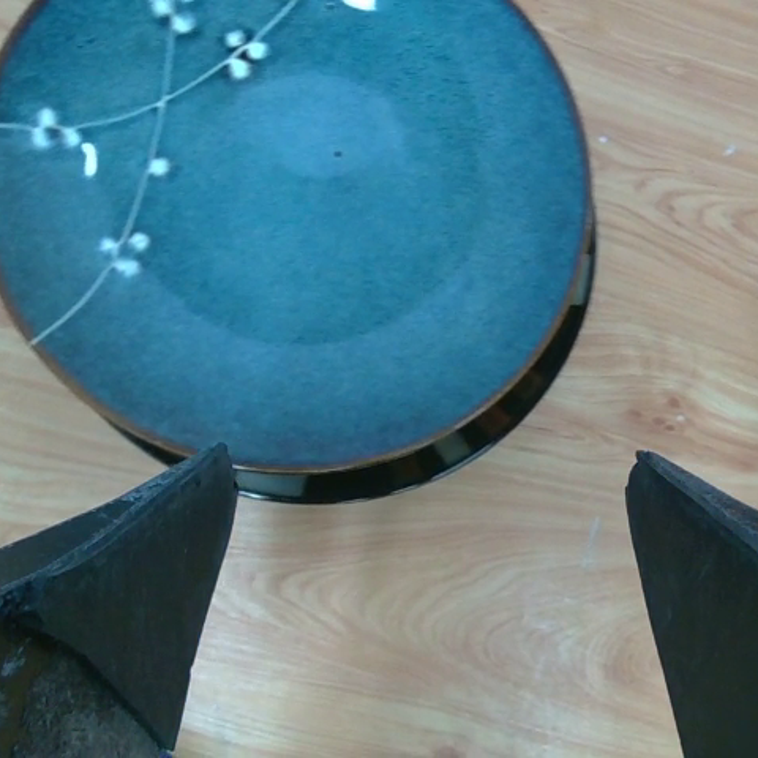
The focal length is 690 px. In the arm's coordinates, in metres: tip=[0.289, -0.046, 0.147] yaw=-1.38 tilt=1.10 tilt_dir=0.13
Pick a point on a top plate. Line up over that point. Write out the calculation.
Top plate: at (297, 315)
Where the gripper would land: (395, 491)
Gap right in the picture ≈ -0.038 m
Gap up in the picture ≈ 0.061 m
Picture right, in the arm's axes = (cos(yaw), sin(yaw)) = (cos(-1.38), sin(-1.38)) = (0.190, -0.982)
Picture up, in the arm's axes = (-sin(yaw), cos(yaw)) = (0.982, 0.190)
Move = gap right * picture right + gap up * picture up = -0.038 * (0.190, -0.982) + 0.061 * (0.982, 0.190) = (0.053, 0.049) m
Target = tip + move = (0.289, -0.046) + (0.053, 0.049) = (0.342, 0.003) m
Length of the move = sqrt(0.053^2 + 0.049^2) = 0.072 m
Lined up to begin with (within 0.02 m)? 0.072 >= 0.02, so no
